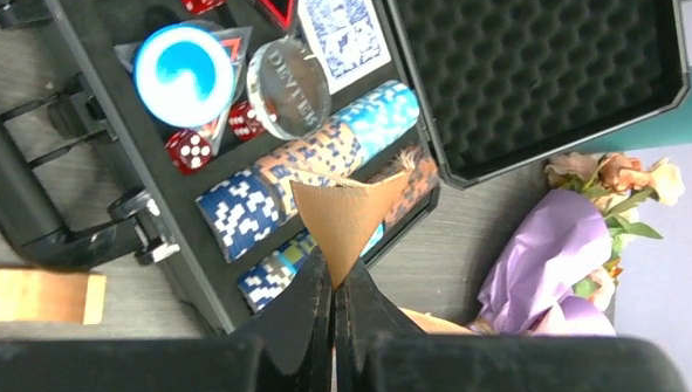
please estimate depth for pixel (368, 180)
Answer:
347mm.
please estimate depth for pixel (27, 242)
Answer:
235mm.
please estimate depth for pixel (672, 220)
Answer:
813mm.
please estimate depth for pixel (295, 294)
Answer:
102mm.
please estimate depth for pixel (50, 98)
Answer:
238mm.
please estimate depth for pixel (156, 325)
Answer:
298mm.
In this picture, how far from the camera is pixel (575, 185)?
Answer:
585mm.
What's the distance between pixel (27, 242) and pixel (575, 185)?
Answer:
544mm.
